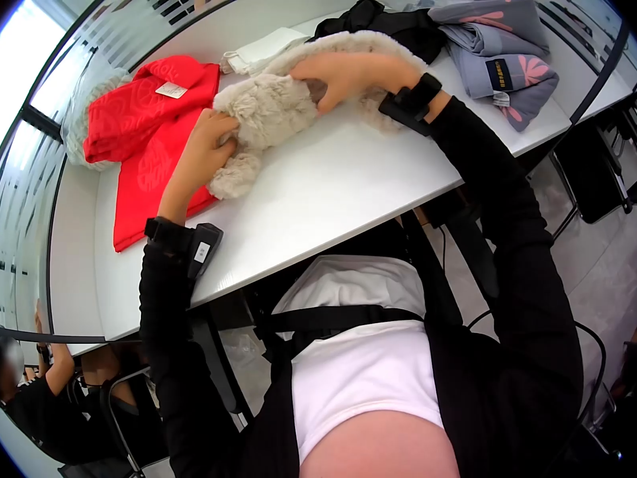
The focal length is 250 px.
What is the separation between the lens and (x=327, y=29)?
0.999ft

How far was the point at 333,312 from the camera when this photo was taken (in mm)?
321

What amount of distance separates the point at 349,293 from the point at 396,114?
0.24m

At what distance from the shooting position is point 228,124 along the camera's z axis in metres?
0.25

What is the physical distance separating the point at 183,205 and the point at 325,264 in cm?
21.7

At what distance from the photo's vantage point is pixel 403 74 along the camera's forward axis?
0.19m

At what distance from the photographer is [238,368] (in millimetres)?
929

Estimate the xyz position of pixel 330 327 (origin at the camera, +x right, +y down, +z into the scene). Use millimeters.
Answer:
(16, 117, 308)

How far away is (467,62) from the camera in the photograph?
0.24 m

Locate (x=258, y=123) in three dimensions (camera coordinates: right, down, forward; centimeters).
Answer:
(-6.9, -13.4, 25.5)

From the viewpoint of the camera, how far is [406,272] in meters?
0.38

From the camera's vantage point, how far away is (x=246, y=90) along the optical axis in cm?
24.2

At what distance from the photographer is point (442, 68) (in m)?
0.30

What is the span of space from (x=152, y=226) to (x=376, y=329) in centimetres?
30.0

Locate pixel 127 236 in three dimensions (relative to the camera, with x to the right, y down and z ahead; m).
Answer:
(-0.336, -0.003, 0.335)

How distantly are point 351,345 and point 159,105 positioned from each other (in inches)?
19.27

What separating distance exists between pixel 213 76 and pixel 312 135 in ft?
0.80
